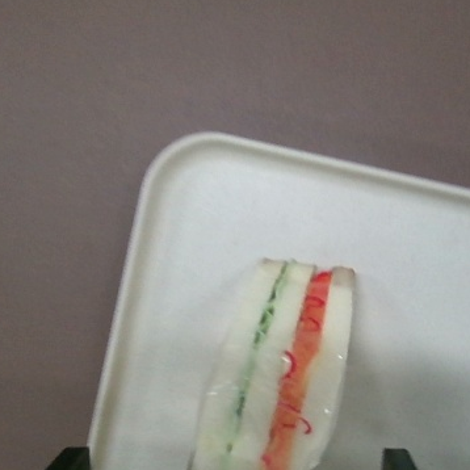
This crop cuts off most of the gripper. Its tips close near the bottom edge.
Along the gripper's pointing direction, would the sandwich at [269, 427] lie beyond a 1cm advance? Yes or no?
Yes
